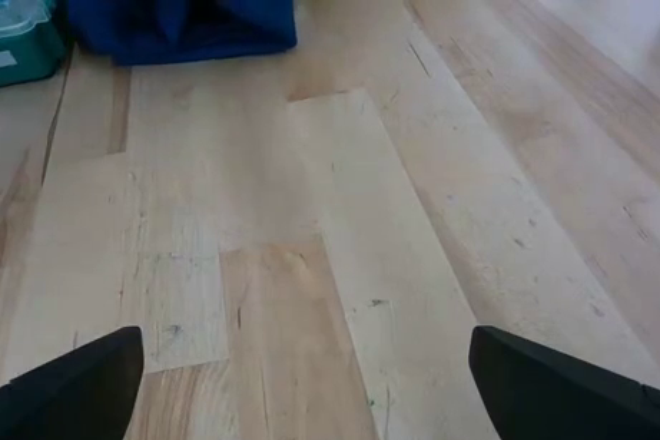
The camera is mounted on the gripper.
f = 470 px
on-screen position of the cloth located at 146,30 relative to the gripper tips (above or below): above
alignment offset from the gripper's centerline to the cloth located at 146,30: 8.4 centimeters left / 9.2 centimeters up
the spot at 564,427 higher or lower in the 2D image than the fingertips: lower
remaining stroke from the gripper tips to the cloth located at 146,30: 21.2 centimeters
